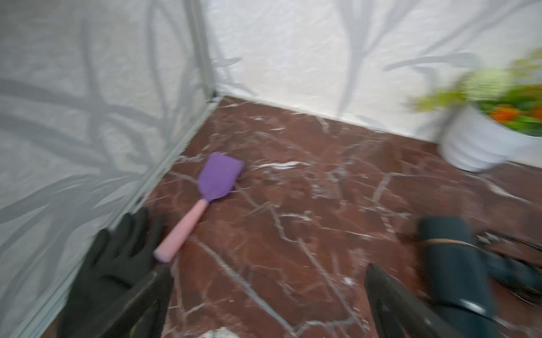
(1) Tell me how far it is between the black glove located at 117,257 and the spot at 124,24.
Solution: 35.1 cm
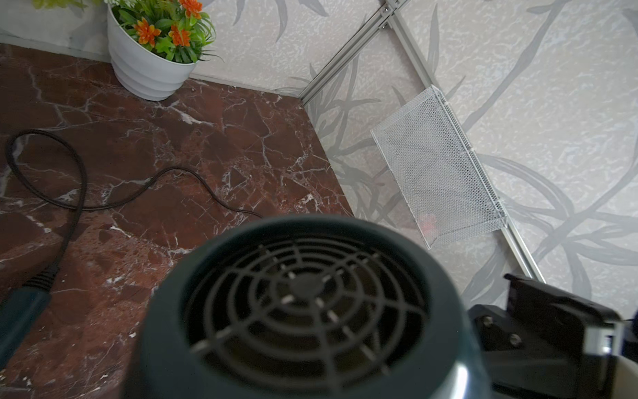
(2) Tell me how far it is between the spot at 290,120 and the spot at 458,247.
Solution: 61.7 cm
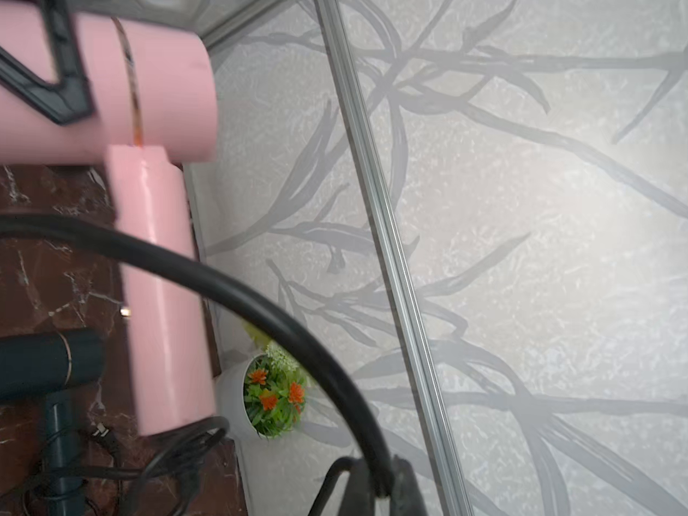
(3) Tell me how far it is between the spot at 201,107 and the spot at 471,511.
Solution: 60.6 cm
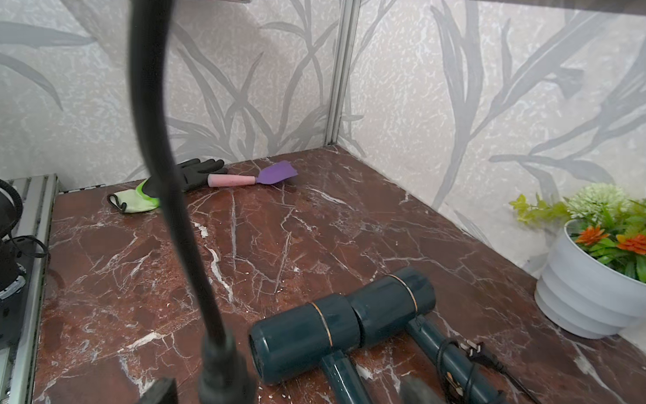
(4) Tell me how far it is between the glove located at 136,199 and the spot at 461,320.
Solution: 58.7 cm
